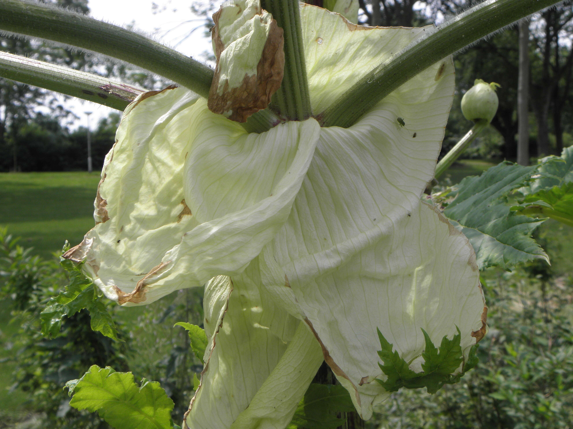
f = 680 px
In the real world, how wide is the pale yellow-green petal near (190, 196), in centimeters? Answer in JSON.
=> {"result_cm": 14.2}
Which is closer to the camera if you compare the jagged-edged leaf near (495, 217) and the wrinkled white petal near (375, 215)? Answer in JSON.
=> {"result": "wrinkled white petal"}
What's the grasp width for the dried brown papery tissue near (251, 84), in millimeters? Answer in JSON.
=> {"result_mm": 46}
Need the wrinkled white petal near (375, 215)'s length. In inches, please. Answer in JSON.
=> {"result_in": 10.9}
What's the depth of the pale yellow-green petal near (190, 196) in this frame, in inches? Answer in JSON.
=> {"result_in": 19.1}
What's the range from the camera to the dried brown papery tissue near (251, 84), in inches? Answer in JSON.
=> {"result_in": 18.3}
